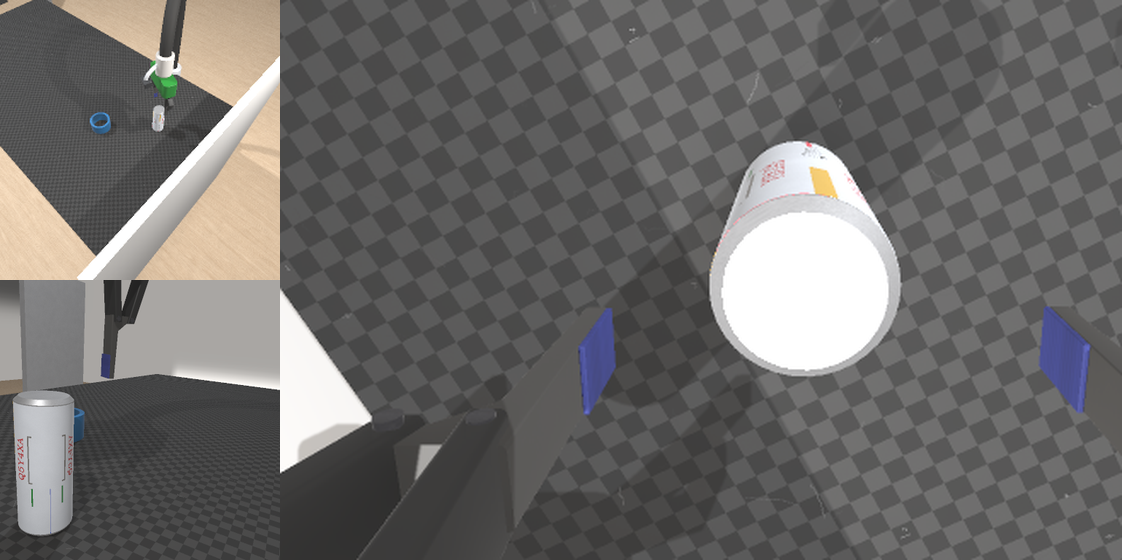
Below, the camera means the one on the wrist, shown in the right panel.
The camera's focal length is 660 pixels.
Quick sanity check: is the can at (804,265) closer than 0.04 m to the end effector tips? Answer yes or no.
Yes.
